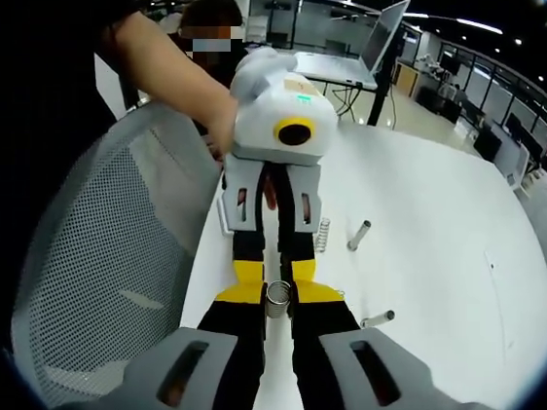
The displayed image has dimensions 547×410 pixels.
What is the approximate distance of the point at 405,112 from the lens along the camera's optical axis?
287.4 centimetres

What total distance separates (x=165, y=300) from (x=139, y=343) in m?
0.073

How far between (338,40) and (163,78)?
5.611 m

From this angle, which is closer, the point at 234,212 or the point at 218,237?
the point at 234,212

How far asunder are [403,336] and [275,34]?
5.890 m

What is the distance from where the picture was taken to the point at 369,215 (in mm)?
324

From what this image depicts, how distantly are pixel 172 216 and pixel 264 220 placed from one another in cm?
13.2

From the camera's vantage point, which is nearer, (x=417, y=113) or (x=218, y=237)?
(x=218, y=237)

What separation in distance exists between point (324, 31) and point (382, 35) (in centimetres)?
522.2

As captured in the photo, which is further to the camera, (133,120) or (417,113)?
(417,113)

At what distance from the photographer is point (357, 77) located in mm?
393

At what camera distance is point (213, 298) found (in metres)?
0.222

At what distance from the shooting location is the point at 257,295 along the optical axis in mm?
96

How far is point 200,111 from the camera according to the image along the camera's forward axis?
192 mm

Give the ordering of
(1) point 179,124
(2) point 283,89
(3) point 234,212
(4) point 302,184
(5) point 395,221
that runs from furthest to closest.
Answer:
1. (5) point 395,221
2. (1) point 179,124
3. (4) point 302,184
4. (3) point 234,212
5. (2) point 283,89

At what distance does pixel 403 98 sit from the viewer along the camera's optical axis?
11.504 feet

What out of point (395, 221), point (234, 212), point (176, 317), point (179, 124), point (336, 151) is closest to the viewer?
point (234, 212)

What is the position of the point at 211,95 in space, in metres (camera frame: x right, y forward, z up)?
(-0.064, 0.185, 0.111)

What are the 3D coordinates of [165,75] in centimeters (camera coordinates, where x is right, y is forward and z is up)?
(-12.1, 17.6, 14.4)

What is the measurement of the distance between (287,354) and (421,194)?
40.7cm

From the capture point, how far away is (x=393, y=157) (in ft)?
1.491

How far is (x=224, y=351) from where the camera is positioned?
50 mm

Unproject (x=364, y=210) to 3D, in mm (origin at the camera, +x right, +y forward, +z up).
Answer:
(155, 330, -11)
